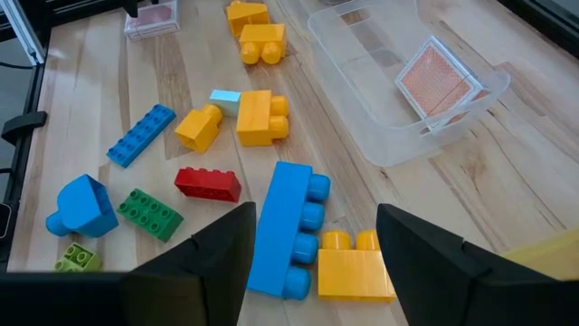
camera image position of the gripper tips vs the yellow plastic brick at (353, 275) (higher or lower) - higher
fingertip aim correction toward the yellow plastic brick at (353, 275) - right by 4.3 centimeters, then down by 11.8 centimeters
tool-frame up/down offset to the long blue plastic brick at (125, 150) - down by 5.8 centimeters
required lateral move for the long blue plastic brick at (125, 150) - left
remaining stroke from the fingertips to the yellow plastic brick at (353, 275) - 10.2 centimeters
